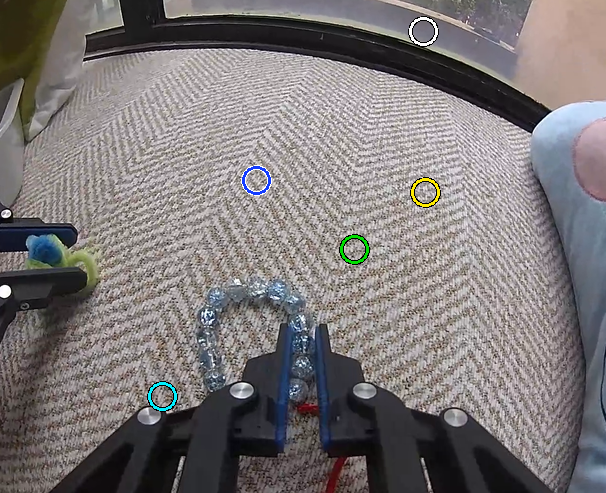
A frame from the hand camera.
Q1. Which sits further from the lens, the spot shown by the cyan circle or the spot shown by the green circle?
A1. I'd go with the spot shown by the green circle.

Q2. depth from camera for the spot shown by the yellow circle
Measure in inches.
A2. 7.3 inches, roughly.

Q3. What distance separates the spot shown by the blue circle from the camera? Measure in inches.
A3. Its depth is about 7.1 inches.

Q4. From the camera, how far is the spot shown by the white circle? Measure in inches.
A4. That's 11.2 inches.

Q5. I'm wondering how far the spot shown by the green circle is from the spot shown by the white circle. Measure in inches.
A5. Best guess: 13.1 inches.

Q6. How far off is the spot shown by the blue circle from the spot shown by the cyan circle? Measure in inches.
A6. About 5.2 inches.

